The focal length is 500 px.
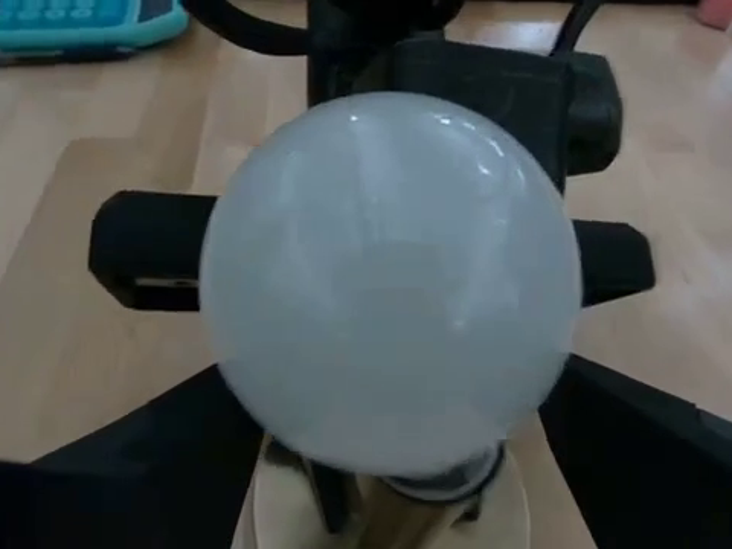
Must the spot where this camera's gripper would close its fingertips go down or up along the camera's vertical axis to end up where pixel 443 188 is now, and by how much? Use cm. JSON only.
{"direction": "up", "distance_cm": 3.1}

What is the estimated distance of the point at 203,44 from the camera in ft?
1.342

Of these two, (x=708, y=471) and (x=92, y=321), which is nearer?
(x=708, y=471)

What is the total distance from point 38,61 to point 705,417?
1.544ft

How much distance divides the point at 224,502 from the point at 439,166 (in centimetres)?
6.4

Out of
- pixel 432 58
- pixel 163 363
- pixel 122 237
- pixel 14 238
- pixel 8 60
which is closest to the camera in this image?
pixel 432 58

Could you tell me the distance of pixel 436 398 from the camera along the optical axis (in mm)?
70

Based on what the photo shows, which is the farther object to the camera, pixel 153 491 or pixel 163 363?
pixel 163 363

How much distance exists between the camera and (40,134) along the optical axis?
1.052 feet

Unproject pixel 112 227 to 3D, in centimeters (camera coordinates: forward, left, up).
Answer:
(13.3, 6.9, 1.3)

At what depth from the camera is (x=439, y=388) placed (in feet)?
0.229

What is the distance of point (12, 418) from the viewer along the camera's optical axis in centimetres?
19.9

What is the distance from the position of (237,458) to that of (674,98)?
1.458 feet

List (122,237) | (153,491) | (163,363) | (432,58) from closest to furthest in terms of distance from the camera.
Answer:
(153,491), (432,58), (122,237), (163,363)

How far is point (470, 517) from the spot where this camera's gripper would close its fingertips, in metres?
0.101

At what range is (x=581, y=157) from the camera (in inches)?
5.06

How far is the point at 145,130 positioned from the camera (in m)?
0.331

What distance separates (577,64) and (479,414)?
0.317ft

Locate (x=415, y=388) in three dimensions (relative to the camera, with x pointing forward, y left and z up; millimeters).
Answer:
(70, -7, -16)

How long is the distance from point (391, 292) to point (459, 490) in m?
0.078

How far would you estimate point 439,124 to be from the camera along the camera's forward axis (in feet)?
0.244

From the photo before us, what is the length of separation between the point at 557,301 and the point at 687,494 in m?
0.029

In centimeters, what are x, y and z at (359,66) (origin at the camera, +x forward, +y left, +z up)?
(16.5, 0.2, 6.9)

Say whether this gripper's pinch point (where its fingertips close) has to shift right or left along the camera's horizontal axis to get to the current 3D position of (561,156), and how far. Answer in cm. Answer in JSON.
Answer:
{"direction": "right", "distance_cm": 3.8}

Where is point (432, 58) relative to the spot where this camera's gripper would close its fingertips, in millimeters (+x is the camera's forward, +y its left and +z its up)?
(1, -7, 67)

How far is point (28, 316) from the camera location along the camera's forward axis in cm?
23.1
